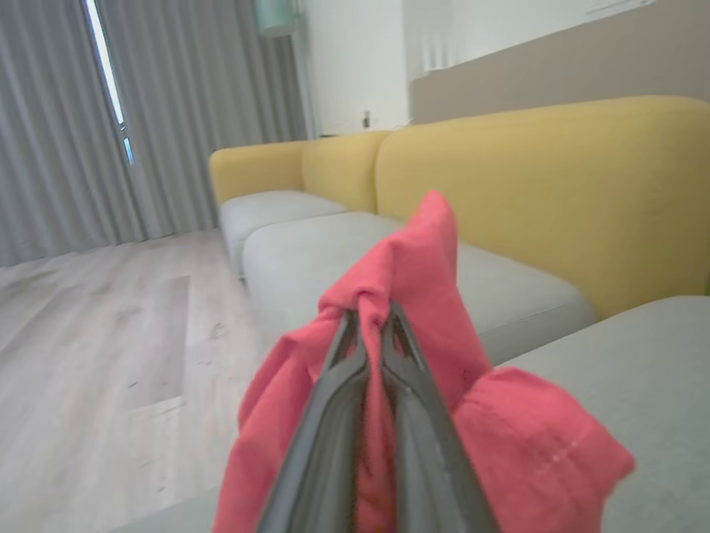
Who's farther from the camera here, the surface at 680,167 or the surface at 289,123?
surface at 289,123

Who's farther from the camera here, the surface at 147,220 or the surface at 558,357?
surface at 147,220

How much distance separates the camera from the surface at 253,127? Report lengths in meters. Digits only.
3.29

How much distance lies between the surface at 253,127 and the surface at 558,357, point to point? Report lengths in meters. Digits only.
3.36

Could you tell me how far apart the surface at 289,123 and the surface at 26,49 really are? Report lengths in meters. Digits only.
1.92

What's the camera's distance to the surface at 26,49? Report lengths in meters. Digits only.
2.60

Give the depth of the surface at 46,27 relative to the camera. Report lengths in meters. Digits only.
2.61

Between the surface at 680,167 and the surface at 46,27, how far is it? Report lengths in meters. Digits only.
3.74

